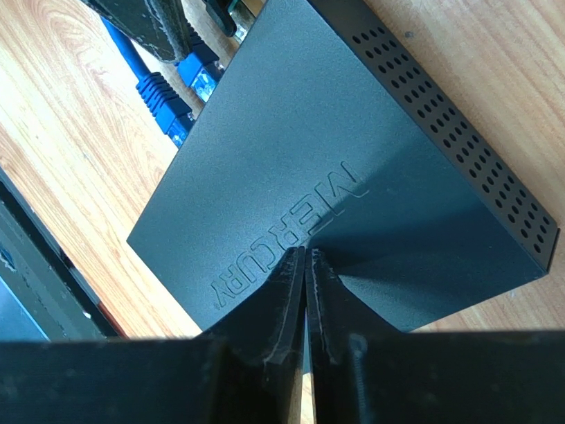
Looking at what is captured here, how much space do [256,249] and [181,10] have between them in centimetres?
8.4

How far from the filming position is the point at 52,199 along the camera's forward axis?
0.32 m

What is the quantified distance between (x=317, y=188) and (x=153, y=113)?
8.3cm

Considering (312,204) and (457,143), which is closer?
(457,143)

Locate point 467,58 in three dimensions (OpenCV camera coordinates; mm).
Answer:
(50, -41, 116)

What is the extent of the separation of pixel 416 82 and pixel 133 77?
0.447ft

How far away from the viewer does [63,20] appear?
0.21 m

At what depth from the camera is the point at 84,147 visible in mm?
258

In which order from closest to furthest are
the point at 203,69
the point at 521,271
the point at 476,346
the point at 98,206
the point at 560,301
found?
the point at 476,346, the point at 521,271, the point at 560,301, the point at 203,69, the point at 98,206

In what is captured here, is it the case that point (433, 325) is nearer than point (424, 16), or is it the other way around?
point (424, 16)

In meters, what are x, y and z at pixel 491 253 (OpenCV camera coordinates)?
(0.054, 0.011, 0.111)

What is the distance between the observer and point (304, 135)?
0.421 ft

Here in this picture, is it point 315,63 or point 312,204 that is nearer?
point 315,63

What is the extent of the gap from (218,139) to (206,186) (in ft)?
0.07

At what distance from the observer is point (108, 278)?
323 mm

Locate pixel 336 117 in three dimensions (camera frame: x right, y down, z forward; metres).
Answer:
(0.015, -0.025, 0.119)

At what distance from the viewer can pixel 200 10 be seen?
0.16 m

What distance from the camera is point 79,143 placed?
25.8 cm

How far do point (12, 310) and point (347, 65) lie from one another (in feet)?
1.67

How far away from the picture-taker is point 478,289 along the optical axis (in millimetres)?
118

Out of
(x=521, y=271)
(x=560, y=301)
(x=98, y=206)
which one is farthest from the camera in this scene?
(x=98, y=206)

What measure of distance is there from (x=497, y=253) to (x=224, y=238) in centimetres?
10.0

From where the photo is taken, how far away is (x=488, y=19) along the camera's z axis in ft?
0.36
